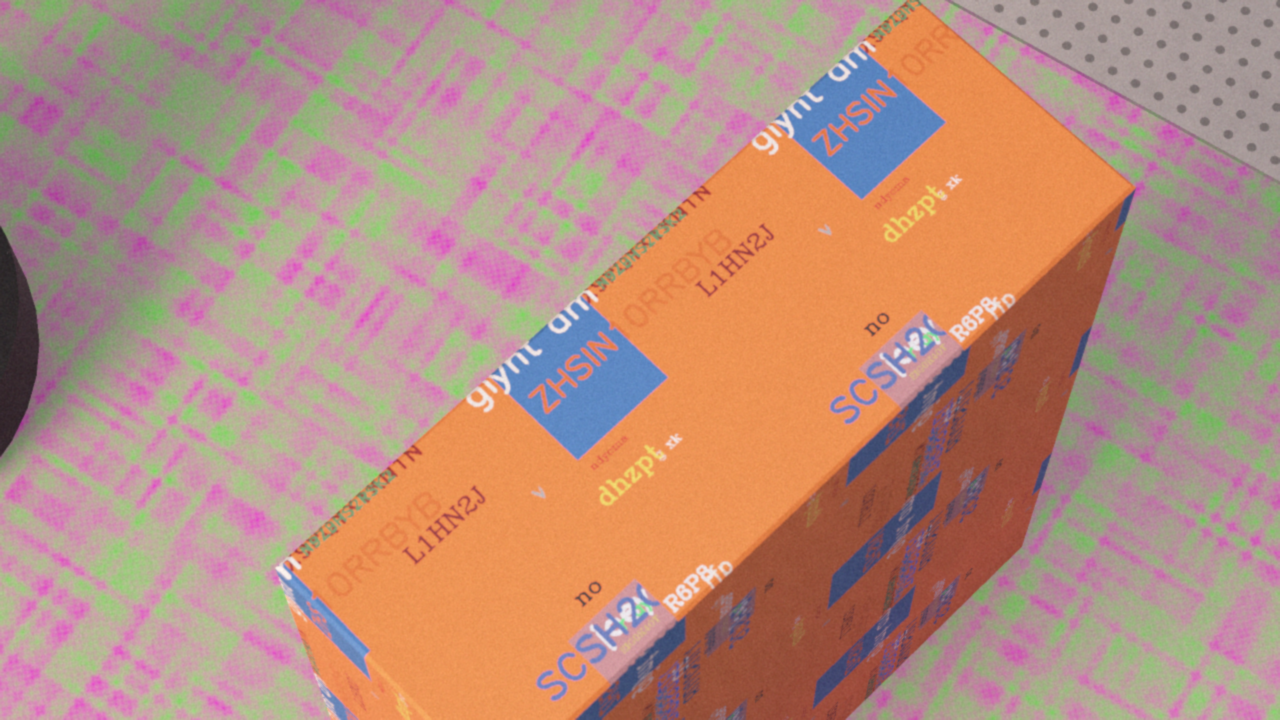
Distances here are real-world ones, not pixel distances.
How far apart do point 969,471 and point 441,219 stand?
0.678 feet

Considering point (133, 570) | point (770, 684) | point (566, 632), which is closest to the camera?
point (566, 632)

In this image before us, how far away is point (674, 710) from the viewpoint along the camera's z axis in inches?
23.65

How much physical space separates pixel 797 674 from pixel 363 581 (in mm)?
146

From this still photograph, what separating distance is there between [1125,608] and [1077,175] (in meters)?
0.212

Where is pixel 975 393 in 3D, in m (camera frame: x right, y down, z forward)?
(0.065, 0.007, 0.604)

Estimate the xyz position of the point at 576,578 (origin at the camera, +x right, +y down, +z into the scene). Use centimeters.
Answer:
(-1.1, 3.9, 55.3)

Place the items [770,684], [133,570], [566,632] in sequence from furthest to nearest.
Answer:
1. [133,570]
2. [770,684]
3. [566,632]

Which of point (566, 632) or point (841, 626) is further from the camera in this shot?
point (841, 626)

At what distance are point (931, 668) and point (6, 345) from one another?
0.792 ft

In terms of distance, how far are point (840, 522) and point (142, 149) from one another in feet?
0.968

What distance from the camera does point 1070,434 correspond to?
78.5 centimetres

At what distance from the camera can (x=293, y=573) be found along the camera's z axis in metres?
0.554

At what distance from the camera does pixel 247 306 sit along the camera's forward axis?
0.801m

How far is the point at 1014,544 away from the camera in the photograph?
762mm

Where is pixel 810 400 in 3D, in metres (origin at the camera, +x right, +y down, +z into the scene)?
(0.031, 0.007, 0.566)

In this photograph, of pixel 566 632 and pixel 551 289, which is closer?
pixel 566 632

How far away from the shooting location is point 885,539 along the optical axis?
638 millimetres

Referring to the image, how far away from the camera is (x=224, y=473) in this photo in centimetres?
78.4

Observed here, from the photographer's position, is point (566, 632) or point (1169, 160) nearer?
point (566, 632)

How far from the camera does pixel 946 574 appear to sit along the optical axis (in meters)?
0.720

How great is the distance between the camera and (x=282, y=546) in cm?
77.6

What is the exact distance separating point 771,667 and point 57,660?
211mm
